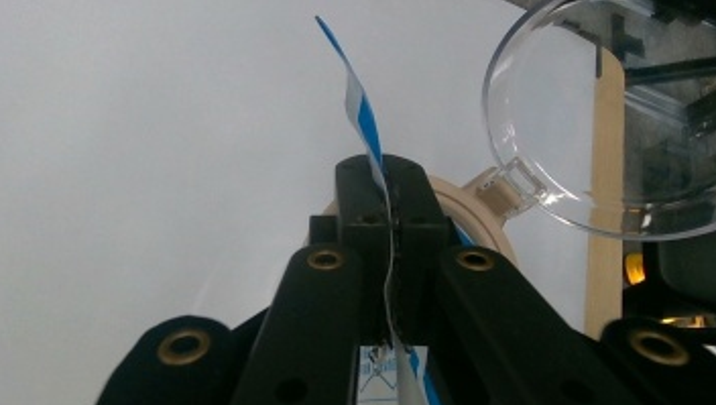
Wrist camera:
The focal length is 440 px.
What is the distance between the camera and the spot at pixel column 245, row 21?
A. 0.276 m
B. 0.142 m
A. 0.276 m
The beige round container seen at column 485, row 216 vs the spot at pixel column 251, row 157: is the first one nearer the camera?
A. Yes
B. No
A. Yes
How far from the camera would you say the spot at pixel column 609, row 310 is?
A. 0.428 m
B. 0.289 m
B. 0.289 m
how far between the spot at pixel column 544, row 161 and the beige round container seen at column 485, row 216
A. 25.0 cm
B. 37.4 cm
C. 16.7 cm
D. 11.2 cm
C. 16.7 cm
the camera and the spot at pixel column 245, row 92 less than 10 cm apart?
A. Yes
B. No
B. No
